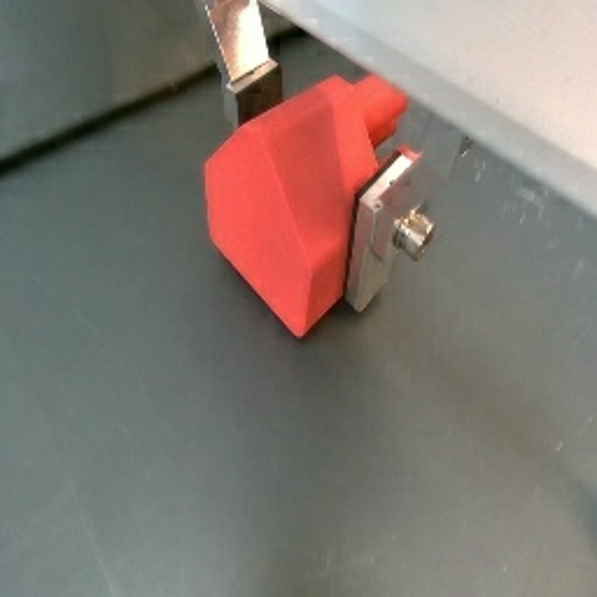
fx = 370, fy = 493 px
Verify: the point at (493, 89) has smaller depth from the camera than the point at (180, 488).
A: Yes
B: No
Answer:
A
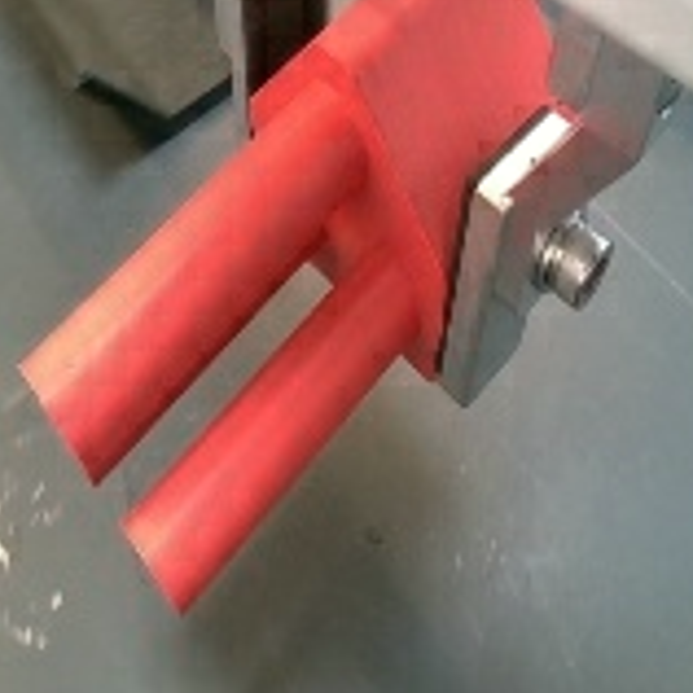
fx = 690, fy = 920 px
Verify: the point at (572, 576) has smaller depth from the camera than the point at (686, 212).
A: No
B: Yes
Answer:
B
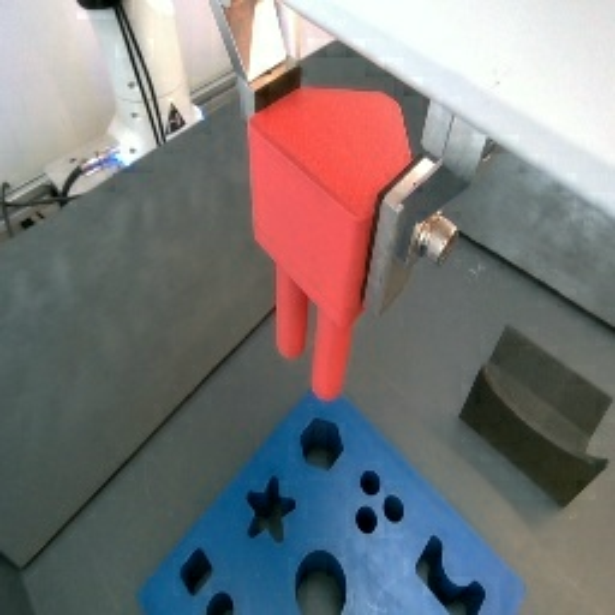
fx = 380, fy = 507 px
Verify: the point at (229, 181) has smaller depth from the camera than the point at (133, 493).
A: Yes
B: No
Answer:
B
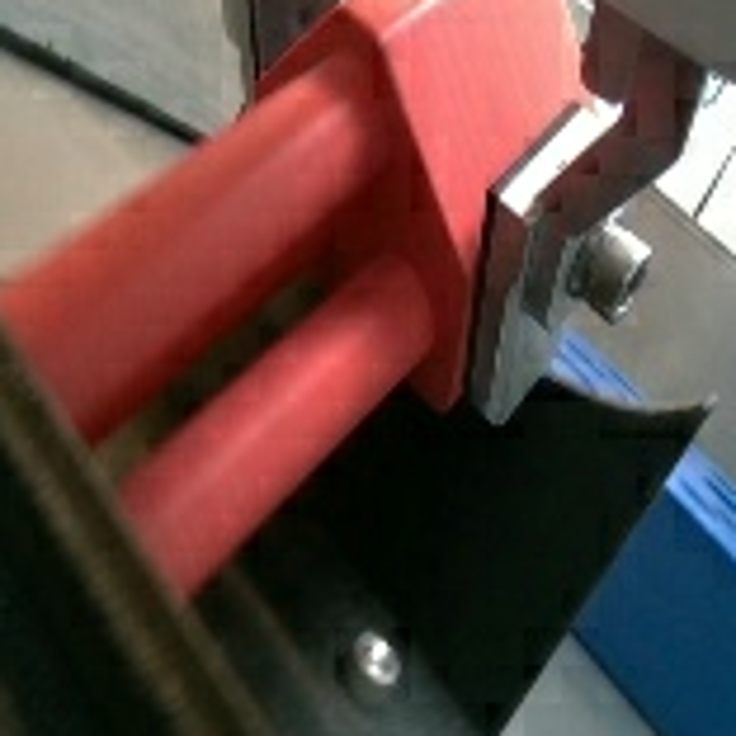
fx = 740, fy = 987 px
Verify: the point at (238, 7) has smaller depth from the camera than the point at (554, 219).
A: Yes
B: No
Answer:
B
